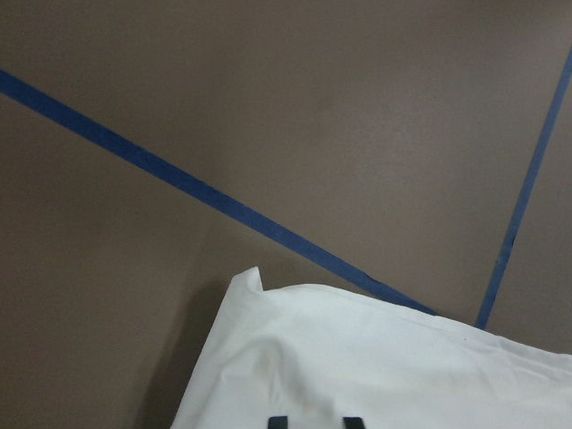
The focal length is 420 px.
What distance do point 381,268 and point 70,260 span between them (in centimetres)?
18.0

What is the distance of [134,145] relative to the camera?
0.223 metres

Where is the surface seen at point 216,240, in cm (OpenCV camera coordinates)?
(-3.9, 1.5, 23.6)

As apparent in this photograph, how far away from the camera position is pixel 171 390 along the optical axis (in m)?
0.224

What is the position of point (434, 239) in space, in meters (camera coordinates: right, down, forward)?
(0.101, 0.017, 0.287)

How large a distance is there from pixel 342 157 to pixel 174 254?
118 mm

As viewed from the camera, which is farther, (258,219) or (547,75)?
(547,75)

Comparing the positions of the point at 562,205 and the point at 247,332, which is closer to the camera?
the point at 247,332

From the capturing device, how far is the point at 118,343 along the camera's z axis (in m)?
0.216

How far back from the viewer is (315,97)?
261 millimetres

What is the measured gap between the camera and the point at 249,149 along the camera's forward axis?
9.65 inches

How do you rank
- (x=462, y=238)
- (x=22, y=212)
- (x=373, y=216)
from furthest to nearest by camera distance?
(x=462, y=238) > (x=373, y=216) > (x=22, y=212)

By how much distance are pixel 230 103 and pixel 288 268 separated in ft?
0.332

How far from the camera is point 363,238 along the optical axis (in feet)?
0.881

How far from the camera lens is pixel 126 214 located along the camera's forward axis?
22.0 cm

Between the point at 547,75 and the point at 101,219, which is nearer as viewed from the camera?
the point at 101,219

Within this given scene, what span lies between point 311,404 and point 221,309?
0.245ft

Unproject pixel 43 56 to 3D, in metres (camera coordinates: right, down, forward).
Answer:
(-0.121, -0.079, 0.210)

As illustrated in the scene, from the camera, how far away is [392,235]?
10.86 inches

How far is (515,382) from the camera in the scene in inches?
11.83

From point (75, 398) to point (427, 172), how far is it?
24.7 cm

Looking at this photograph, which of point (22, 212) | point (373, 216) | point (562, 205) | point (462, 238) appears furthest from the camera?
point (562, 205)

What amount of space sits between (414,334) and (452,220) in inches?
3.26
